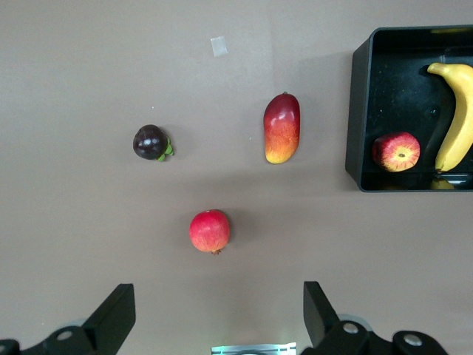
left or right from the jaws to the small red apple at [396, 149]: Right.
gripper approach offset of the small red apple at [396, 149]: 320 mm.
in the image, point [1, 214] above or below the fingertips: Above.
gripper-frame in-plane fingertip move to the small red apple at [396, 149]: 273 mm to the right and 86 mm up.
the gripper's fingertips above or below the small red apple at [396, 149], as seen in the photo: Below.
